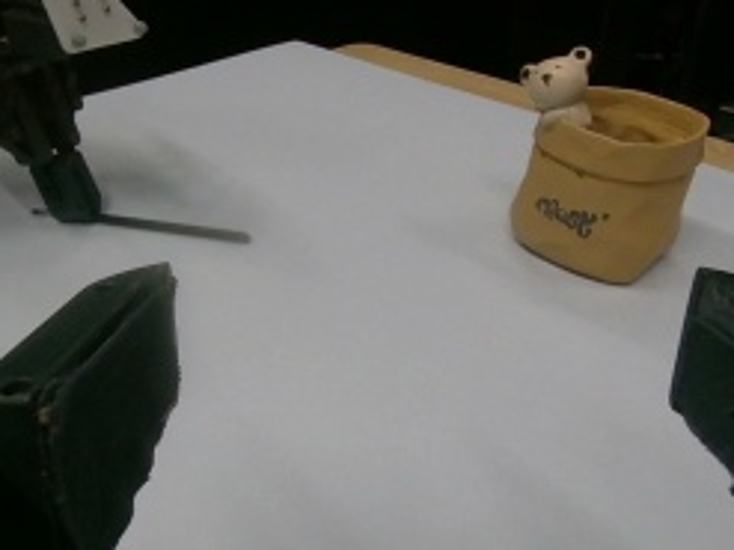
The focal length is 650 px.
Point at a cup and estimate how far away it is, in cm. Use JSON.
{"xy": [604, 182], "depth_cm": 29.9}
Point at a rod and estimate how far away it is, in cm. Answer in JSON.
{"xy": [179, 230], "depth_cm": 38.1}
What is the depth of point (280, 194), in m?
0.42
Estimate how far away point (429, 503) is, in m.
0.22
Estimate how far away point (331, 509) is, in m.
0.22
